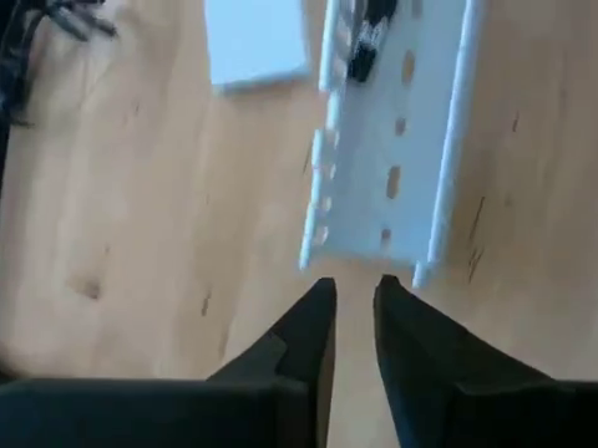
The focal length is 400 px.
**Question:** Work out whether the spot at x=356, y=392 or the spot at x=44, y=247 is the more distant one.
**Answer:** The spot at x=44, y=247.

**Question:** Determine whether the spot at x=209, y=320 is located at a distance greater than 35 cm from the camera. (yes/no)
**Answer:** No.

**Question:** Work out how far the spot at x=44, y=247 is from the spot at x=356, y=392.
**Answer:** 20.9 cm.

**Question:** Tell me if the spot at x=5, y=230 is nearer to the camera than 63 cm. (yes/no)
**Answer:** Yes.

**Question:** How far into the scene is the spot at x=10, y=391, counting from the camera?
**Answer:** 3.6 cm.

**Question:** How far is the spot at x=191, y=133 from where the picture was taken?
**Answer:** 21.6 cm.

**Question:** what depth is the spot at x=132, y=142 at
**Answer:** 22.9 cm.

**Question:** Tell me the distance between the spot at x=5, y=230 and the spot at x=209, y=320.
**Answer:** 15.8 cm.

